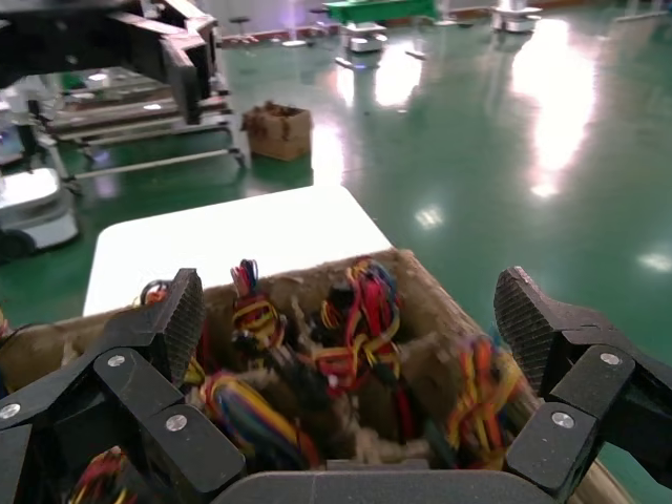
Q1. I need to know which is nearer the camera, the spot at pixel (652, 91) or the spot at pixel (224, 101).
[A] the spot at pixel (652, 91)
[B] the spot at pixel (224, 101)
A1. B

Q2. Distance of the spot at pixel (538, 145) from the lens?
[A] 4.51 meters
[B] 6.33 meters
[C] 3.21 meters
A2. C

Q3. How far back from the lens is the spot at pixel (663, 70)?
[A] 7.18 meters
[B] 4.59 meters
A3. B

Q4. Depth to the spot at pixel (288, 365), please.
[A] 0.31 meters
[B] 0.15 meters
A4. A

